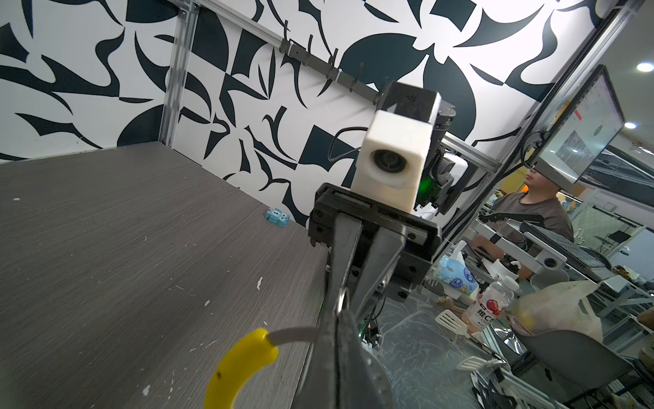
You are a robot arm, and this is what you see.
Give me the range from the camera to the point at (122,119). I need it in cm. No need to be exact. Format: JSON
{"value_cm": 67}
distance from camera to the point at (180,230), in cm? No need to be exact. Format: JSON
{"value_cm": 53}
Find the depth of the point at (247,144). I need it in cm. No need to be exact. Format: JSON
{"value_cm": 80}
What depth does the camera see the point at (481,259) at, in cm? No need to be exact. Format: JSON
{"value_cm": 125}
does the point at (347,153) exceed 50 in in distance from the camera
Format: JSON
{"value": false}
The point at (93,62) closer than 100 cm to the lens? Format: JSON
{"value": true}
